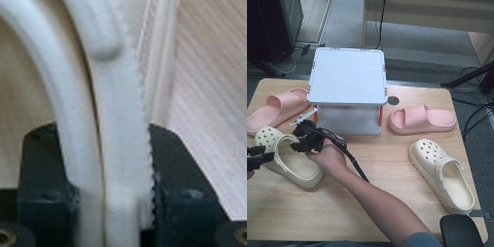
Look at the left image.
1. closer to camera: point (179, 93) or point (243, 239)?
Point (243, 239)
2. Report the depth value at point (51, 214). Answer in centimetres. A rough figure will do.
Roughly 7 cm
3. Point (111, 129) — depth, in centimetres? A rough figure will do.
Roughly 7 cm
4. Determine whether point (179, 203) is located at a distance greater than 17 cm from the camera. True or false?
False
5. depth from camera for point (192, 124)
Answer in centimetres. A rough figure will do.
Roughly 17 cm
6. What's the as-the-crow-flies distance from point (179, 203) to point (243, 239), in centimetres? A rough figure will do.
Roughly 1 cm
